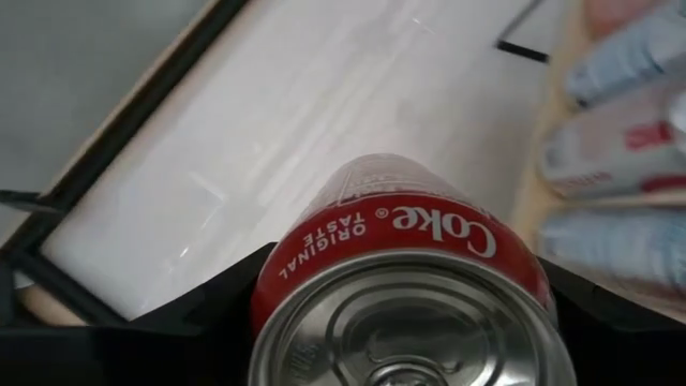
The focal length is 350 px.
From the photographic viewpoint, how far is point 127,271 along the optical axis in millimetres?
388

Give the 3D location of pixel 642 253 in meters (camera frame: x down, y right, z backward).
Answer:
(0.029, 0.153, -0.176)

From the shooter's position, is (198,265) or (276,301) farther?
(198,265)

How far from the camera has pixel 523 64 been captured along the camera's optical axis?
1.419 ft

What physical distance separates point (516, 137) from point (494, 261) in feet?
1.361

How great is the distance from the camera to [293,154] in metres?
0.407

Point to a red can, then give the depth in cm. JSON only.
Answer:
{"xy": [399, 269], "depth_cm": 6.3}

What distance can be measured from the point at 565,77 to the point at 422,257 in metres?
0.281

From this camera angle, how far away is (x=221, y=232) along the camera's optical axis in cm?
39.7

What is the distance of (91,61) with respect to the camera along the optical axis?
773 millimetres

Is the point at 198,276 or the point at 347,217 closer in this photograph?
the point at 347,217

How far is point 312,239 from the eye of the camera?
6.9 centimetres

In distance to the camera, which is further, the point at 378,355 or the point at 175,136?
the point at 175,136

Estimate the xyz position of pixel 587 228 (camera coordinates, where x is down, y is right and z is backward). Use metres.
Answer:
(0.020, 0.152, -0.216)

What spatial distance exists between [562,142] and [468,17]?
267mm

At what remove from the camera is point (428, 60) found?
424 millimetres

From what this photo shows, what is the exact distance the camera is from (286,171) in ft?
1.331

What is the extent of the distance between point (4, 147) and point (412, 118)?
88.9 cm
